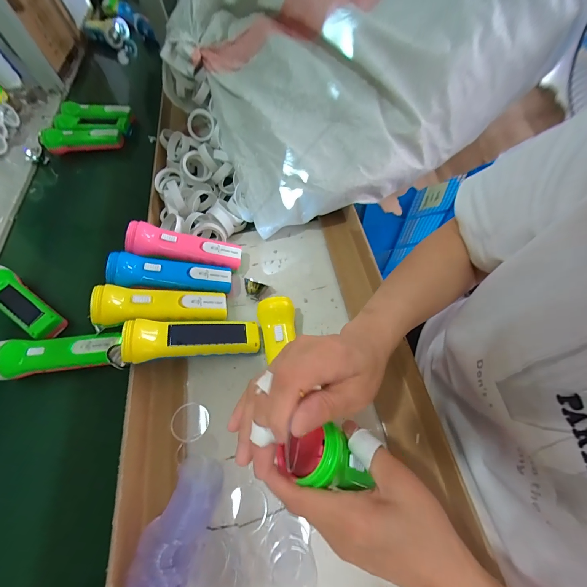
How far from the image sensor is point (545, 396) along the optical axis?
20.9 centimetres

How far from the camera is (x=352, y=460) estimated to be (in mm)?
222

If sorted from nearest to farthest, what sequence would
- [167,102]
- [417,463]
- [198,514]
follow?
[198,514] < [417,463] < [167,102]

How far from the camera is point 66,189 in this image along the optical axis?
0.75 metres

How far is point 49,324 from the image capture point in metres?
0.41

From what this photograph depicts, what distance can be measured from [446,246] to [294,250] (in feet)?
0.77

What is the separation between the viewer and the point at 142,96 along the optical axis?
1.21 metres

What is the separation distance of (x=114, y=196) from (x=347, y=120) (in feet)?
2.09

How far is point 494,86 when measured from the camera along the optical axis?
47.7 centimetres

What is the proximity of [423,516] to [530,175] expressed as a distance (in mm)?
278

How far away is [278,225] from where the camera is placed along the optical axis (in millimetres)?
459

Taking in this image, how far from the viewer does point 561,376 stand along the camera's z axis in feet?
0.66

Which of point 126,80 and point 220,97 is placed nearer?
point 220,97

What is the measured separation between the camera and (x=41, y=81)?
31.31 inches

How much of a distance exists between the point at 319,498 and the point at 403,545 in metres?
0.06

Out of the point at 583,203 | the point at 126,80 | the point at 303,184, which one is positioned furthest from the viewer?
the point at 126,80

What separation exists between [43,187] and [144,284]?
668 millimetres

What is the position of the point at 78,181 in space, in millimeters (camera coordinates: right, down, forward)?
(-564, -293, 743)

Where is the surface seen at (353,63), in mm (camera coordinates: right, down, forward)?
(91, -346, 426)

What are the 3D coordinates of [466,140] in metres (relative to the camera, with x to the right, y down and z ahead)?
(0.309, -0.274, 0.508)

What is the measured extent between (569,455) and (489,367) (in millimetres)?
81

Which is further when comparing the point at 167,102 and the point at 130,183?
the point at 130,183

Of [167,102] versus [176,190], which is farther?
[167,102]
